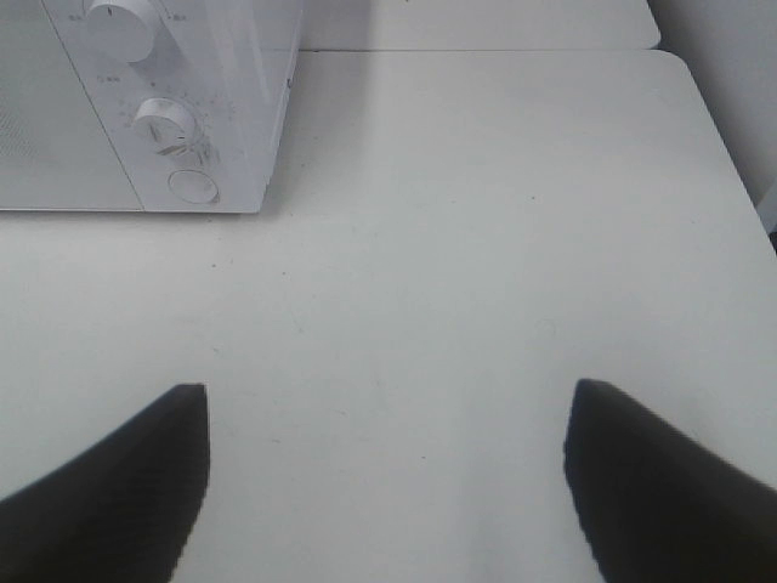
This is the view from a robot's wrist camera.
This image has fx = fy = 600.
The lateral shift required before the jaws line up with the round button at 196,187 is 13.8 cm to the left.
